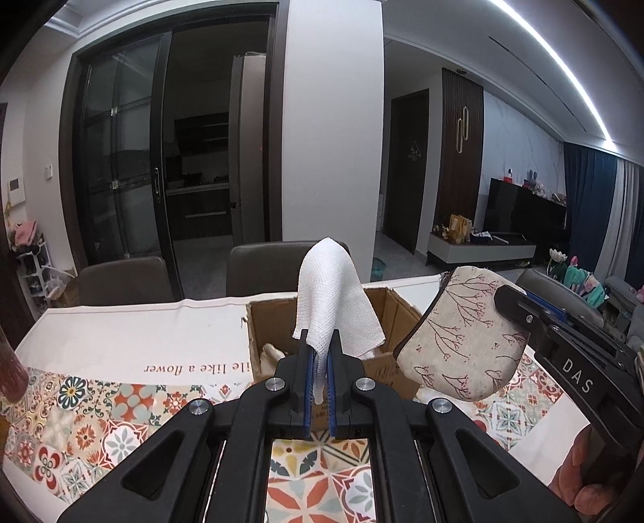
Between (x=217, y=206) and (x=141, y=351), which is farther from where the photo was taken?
(x=217, y=206)

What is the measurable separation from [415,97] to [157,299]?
332.3cm

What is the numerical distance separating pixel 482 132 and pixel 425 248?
5.403ft

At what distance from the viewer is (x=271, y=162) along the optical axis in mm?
1233

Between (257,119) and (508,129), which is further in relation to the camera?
(508,129)

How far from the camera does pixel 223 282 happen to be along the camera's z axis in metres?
2.203

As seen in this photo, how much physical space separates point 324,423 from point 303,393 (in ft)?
0.922

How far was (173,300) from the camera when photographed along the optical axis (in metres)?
0.621

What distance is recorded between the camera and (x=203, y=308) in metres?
0.590

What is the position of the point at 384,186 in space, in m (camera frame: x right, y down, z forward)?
(0.983, -1.318, 3.504)

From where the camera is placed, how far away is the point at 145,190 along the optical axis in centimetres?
119.7

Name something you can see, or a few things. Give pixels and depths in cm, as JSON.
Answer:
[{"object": "white woven cloth", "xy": [333, 302], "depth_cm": 12.8}, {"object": "open cardboard box", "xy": [262, 322], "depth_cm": 37.0}, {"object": "pouch", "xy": [462, 334], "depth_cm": 14.5}]

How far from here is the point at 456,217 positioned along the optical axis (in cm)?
227.3

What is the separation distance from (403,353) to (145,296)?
2.348 feet

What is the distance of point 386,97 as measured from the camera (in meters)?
2.891

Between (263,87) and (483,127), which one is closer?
(263,87)

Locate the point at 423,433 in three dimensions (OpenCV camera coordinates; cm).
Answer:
(3.2, 5.0, 6.1)

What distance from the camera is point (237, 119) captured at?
127.8 centimetres
